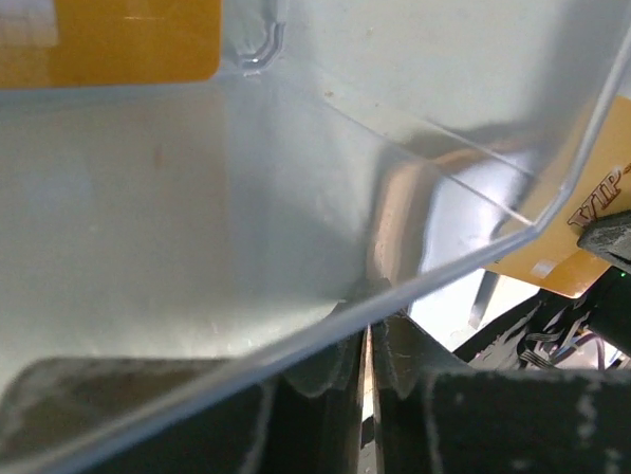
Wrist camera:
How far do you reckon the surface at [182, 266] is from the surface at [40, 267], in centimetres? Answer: 2.7 centimetres
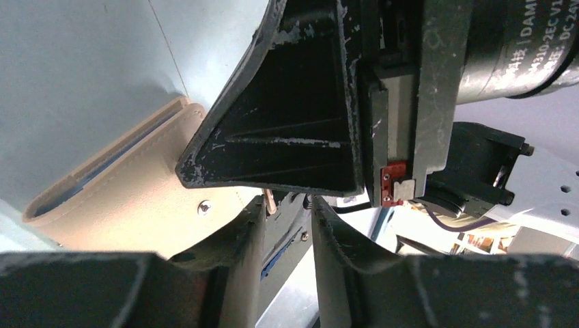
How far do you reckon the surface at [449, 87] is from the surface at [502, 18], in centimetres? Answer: 2.1 centimetres
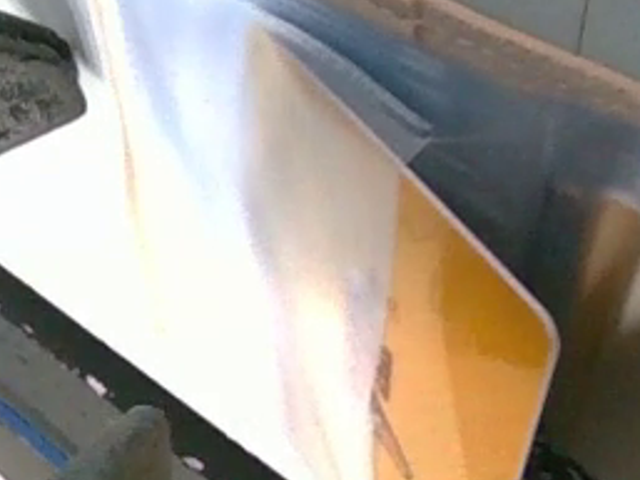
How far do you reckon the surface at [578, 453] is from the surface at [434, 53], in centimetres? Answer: 5.7 centimetres
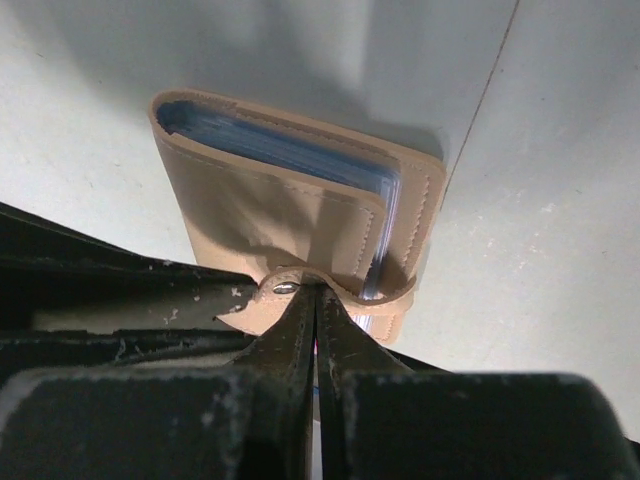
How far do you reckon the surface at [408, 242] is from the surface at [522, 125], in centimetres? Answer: 4.5 centimetres
